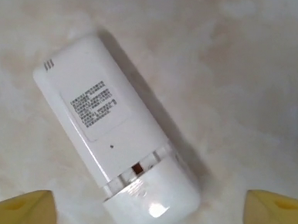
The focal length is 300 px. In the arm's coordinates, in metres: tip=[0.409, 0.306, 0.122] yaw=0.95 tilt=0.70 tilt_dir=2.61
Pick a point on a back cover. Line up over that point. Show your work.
Back cover: pixel (152, 199)
Spot straight below the gripper: (160, 186)
Error right in the image ≈ -0.006 m
Error up in the image ≈ -0.008 m
Image right, in the arm's axes = (cos(yaw), sin(yaw)) = (cos(0.95), sin(0.95)) = (0.582, 0.813)
Image up, in the arm's axes = (-sin(yaw), cos(yaw)) = (-0.813, 0.582)
Move = error right · image right + error up · image up = -0.006 · (0.582, 0.813) + (-0.008) · (-0.813, 0.582) = (0.003, -0.010) m
New position = tip + move = (0.409, 0.306) + (0.003, -0.010) = (0.412, 0.296) m
Distance to move = √(0.003² + (-0.010)²) = 0.010 m
Lined up before the move (within 0.02 m)? 0.010 < 0.02, so yes
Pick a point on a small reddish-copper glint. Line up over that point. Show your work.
Small reddish-copper glint: pixel (140, 170)
Spot straight below the gripper: (160, 186)
Error right in the image ≈ -0.013 m
Error up in the image ≈ 0.009 m
Image right, in the arm's axes = (cos(yaw), sin(yaw)) = (cos(0.95), sin(0.95)) = (0.582, 0.813)
Image up, in the arm's axes = (-sin(yaw), cos(yaw)) = (-0.813, 0.582)
Move = error right · image right + error up · image up = -0.013 · (0.582, 0.813) + 0.009 · (-0.813, 0.582) = (-0.015, -0.005) m
New position = tip + move = (0.409, 0.306) + (-0.015, -0.005) = (0.394, 0.301) m
Distance to move = √((-0.015)² + (-0.005)²) = 0.016 m
Lined up before the move (within 0.02 m)? 0.016 < 0.02, so yes
